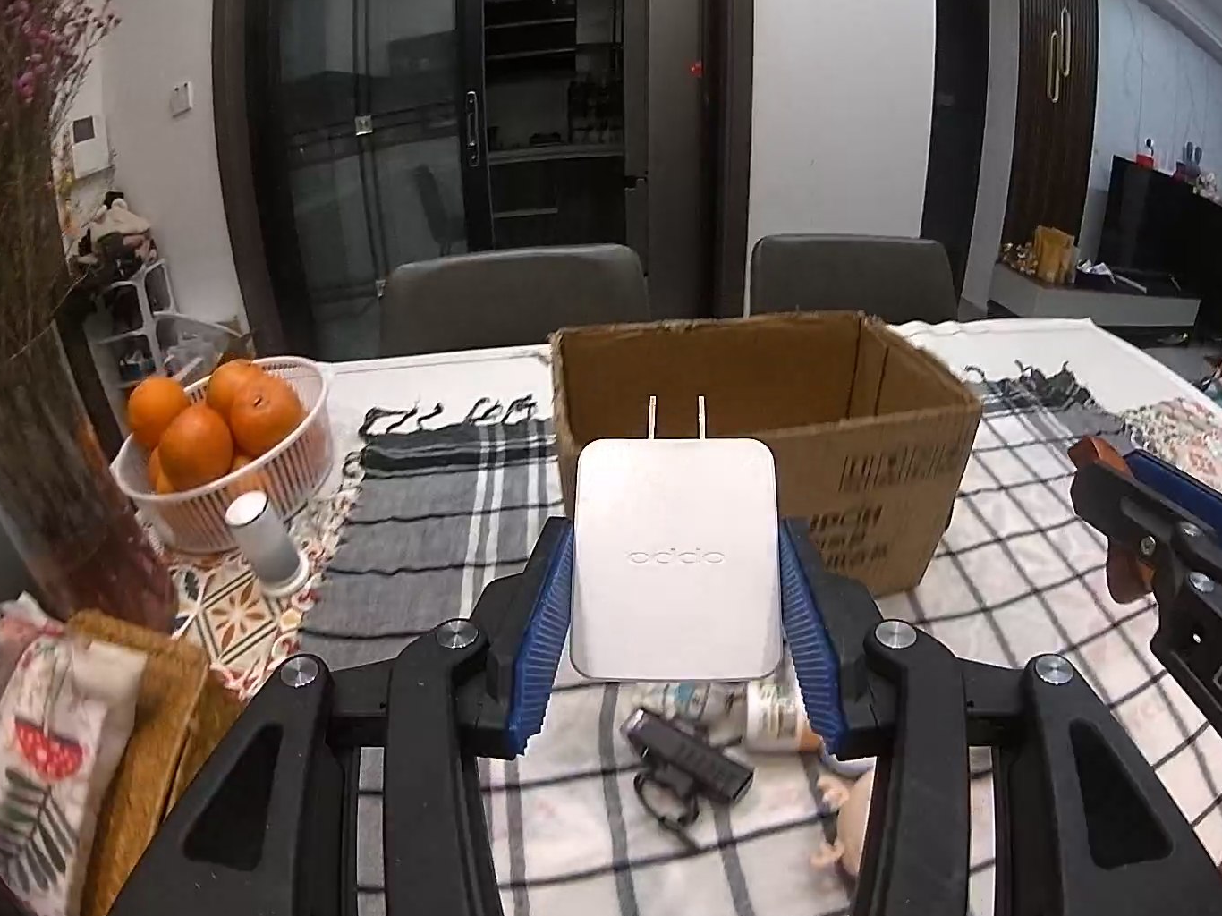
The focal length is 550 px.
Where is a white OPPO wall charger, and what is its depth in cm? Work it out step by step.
Location: (678, 565)
Edges: (574, 541), (776, 539)
Apparent size = √((776 - 574)² + (541 - 539)²) = 202 px
Physical size ≈ 4.2 cm
Distance from the camera = focal length × physical size / apparent size = 550 × 4.2 / 202 = 11.4 cm
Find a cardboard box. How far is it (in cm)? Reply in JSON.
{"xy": [867, 424], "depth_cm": 25.5}
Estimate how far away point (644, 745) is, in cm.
23.3
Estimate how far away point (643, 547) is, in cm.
10.9
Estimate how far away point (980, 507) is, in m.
0.415
